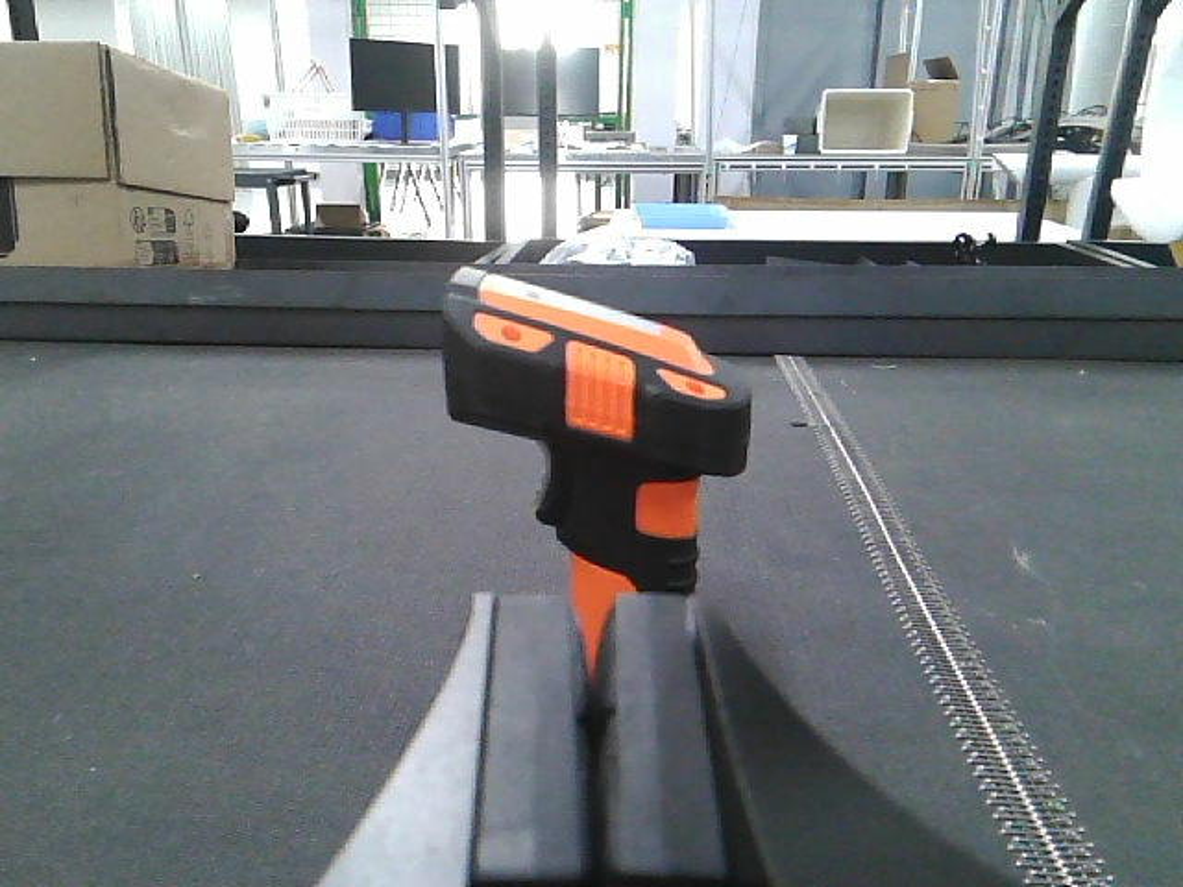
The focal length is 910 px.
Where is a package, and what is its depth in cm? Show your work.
Location: (117, 167)
Edge pixels: (117, 50), (117, 265)
Apparent size = 265 - 50 = 215 px
True size ~ 21.5 cm
Distance from the camera = focal length * true size / apparent size = 910 * 21.5 / 215 = 91.0 cm
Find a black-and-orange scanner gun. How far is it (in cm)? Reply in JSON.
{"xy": [638, 414], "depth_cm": 26.9}
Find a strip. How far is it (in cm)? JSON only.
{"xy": [1048, 845], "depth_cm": 31.1}
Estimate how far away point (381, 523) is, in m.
0.546
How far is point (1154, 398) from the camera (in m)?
0.765
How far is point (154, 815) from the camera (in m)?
0.325
